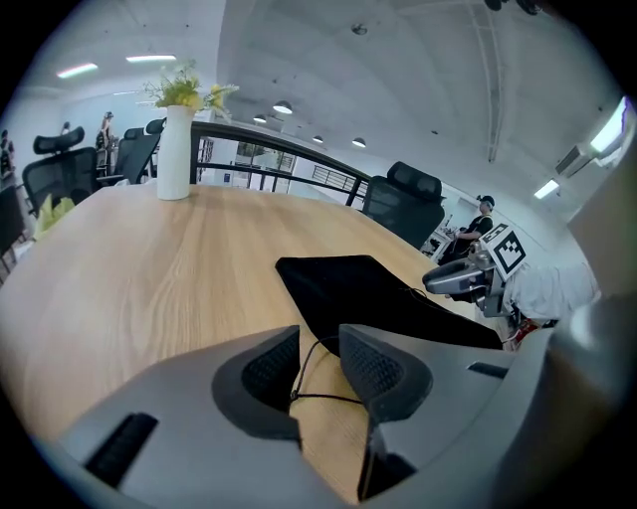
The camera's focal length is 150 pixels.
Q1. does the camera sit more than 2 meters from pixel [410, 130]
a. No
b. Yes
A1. b

